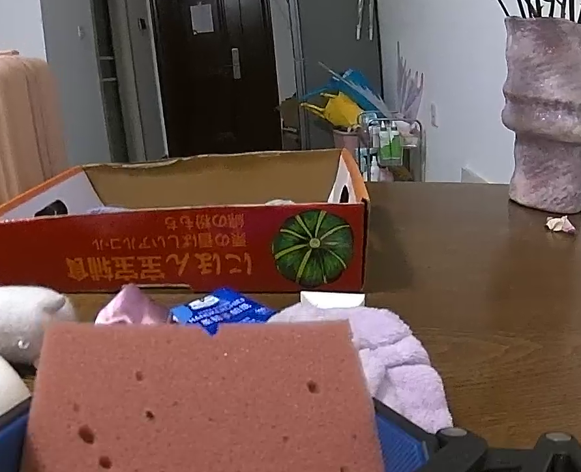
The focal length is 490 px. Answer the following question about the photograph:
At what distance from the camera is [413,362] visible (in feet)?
0.651

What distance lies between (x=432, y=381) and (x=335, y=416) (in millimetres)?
88

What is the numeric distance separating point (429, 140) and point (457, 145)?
36.9 centimetres

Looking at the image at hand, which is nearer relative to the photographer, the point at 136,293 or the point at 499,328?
the point at 136,293

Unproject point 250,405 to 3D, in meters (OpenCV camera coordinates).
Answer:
(-0.010, 0.043, 0.119)

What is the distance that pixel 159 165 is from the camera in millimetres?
569

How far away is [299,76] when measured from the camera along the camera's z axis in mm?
3018

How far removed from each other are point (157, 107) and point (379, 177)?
10.598ft

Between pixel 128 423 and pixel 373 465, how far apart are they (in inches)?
2.47

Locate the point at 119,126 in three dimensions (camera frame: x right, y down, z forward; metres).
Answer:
(-1.414, -0.950, 3.864)

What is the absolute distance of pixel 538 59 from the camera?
1.655 feet

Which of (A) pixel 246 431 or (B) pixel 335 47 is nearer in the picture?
(A) pixel 246 431

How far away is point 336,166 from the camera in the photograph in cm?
56.1

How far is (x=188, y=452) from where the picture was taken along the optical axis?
0.105 meters

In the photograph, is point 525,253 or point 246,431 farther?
point 525,253

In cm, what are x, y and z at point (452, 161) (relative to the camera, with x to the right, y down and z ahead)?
(59.5, -27.7, 169.0)

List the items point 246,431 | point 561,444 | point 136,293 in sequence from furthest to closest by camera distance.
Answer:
point 136,293, point 246,431, point 561,444

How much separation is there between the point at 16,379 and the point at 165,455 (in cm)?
12.1

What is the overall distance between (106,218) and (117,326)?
24.2 cm

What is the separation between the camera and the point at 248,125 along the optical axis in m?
4.887

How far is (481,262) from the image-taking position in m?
0.420

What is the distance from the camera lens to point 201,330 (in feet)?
0.437

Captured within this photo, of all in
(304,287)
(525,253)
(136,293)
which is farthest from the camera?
(525,253)
